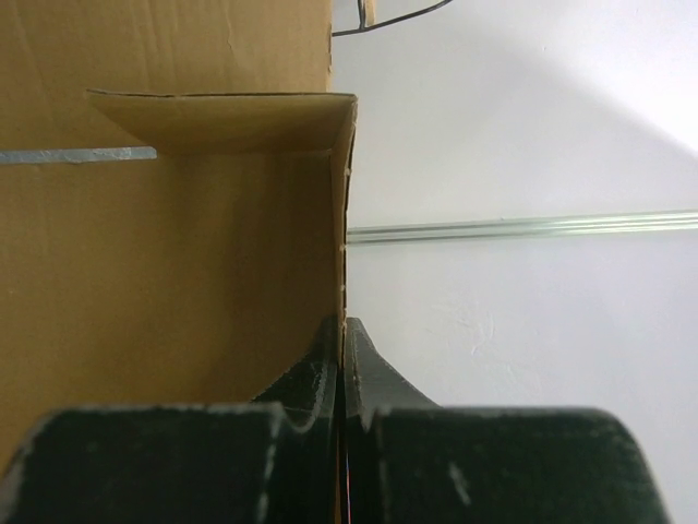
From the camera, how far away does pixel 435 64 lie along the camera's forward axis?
0.631 metres

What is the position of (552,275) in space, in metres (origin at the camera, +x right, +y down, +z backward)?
(0.378, 0.023, -0.780)

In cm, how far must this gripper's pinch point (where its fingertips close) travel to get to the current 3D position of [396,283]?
68.7

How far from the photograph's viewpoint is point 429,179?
0.798 meters

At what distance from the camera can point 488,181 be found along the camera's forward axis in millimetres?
789

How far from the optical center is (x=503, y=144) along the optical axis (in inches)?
28.62

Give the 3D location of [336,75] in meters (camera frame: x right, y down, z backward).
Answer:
(-0.016, -0.289, -0.656)

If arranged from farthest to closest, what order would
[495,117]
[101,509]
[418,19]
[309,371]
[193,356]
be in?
[495,117] → [418,19] → [193,356] → [309,371] → [101,509]

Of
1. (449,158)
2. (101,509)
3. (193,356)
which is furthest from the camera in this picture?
(449,158)

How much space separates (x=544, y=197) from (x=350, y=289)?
1.343 ft

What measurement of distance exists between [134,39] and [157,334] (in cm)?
9.6

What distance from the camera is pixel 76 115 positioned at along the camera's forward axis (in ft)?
0.437

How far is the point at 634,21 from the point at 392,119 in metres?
0.351

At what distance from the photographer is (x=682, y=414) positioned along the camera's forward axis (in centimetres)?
60.7

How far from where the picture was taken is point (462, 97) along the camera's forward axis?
66.7 cm

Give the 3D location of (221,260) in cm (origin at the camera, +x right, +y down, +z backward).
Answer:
(-4.6, -0.1, -15.6)

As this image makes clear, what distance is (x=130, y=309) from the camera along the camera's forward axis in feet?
0.490

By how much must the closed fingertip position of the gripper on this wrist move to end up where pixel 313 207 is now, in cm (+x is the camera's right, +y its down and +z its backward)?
(-1.0, -4.1, -0.6)

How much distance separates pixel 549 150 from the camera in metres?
0.727

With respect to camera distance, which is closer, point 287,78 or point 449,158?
point 287,78

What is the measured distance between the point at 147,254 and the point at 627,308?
31.17 inches

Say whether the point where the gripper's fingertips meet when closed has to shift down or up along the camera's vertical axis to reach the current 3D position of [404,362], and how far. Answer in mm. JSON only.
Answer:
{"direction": "down", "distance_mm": 148}

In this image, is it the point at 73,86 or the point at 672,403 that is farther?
the point at 672,403

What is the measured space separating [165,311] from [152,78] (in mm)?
77

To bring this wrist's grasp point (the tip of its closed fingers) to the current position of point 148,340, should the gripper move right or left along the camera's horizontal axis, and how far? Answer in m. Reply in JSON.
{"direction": "left", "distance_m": 0.068}

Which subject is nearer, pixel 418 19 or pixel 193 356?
pixel 193 356

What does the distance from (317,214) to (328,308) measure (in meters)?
0.034
